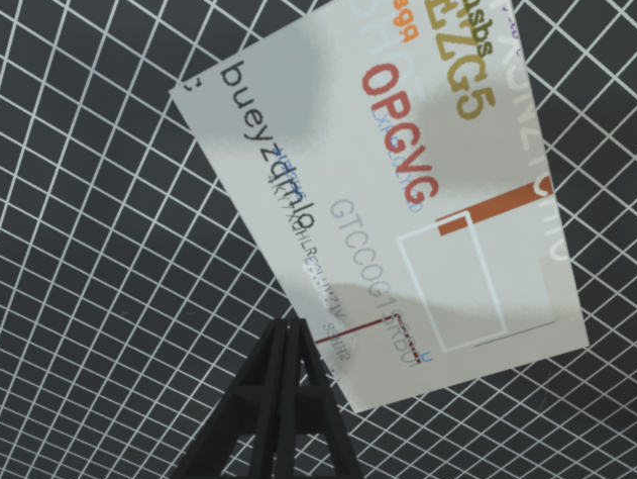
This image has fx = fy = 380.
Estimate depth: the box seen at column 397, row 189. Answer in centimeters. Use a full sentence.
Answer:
The distance from the camera to the box seen at column 397, row 189 is 11.7 cm.
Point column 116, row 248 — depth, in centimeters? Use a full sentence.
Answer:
The range from the camera to point column 116, row 248 is 19.3 cm.
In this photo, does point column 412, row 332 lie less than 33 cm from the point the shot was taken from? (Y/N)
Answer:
Y
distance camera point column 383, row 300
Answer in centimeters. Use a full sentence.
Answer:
From the look of it, point column 383, row 300 is 13.4 cm from the camera.
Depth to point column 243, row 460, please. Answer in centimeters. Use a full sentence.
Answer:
Point column 243, row 460 has a depth from the camera of 25.7 cm.
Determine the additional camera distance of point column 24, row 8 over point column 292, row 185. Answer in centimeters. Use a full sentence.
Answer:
The depth of point column 24, row 8 minus the depth of point column 292, row 185 comes out to 3.3 cm.
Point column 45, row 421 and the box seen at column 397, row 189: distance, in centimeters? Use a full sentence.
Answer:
A straight line from point column 45, row 421 to the box seen at column 397, row 189 would be 27.9 cm long.
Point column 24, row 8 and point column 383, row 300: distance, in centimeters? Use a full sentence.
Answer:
distance from point column 24, row 8 to point column 383, row 300 is roughly 18.0 cm
